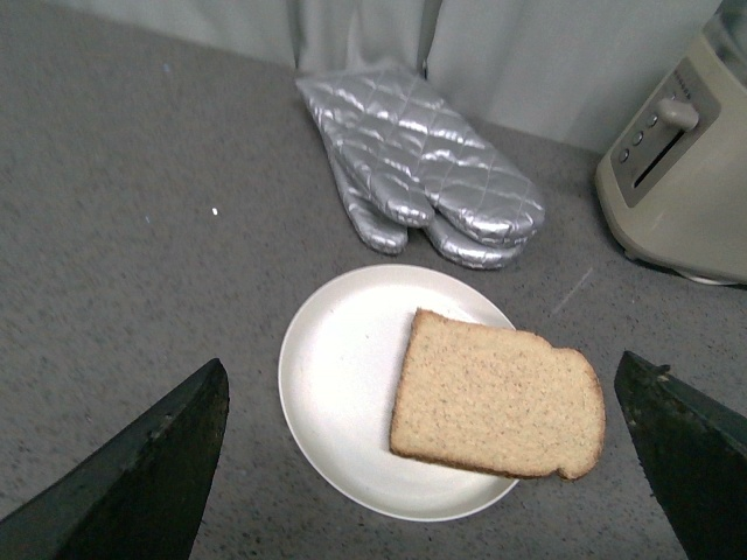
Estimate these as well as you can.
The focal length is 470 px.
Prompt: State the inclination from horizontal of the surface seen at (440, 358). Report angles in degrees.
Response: 9

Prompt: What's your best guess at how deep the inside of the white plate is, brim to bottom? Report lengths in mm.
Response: 15

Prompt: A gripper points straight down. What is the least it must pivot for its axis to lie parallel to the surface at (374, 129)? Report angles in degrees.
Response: 84

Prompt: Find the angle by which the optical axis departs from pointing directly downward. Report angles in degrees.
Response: 40

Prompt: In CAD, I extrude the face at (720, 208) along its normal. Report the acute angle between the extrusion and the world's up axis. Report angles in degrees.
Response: 90

